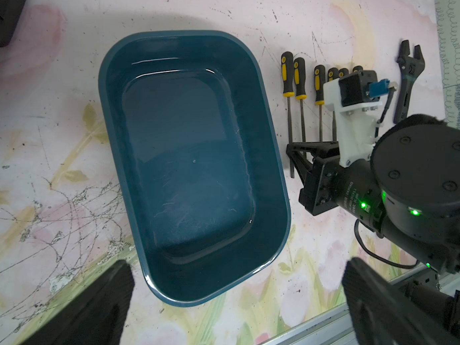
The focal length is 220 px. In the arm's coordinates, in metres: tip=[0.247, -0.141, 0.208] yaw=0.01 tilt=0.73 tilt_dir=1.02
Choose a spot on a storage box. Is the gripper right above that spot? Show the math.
Storage box: pixel (264, 144)
Where the gripper would land: (169, 212)
Offset right in the picture ≈ 0.109 m
Offset up in the picture ≈ 0.077 m
Picture right, in the arm's axes = (cos(yaw), sin(yaw)) = (cos(0.01), sin(0.01)) = (1.000, 0.010)
Picture up, in the arm's axes = (-sin(yaw), cos(yaw)) = (-0.010, 1.000)
Move = offset right × picture right + offset up × picture up = 0.109 × (1.000, 0.010) + 0.077 × (-0.010, 1.000) = (0.108, 0.078) m
Target = tip + move = (0.247, -0.141) + (0.108, 0.078) = (0.355, -0.063) m
Length of the move = √(0.108² + 0.078²) = 0.133 m
Lined up (within 0.02 m)? 0.133 ≥ 0.02, so no
